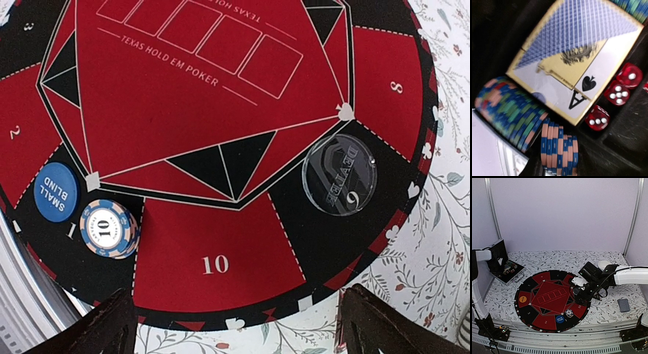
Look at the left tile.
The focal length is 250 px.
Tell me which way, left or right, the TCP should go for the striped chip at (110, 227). left
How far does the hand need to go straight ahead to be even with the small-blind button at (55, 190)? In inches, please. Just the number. 3.2
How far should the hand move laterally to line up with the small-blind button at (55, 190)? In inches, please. left: 5.7
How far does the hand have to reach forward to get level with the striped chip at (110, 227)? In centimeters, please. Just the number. 5.9
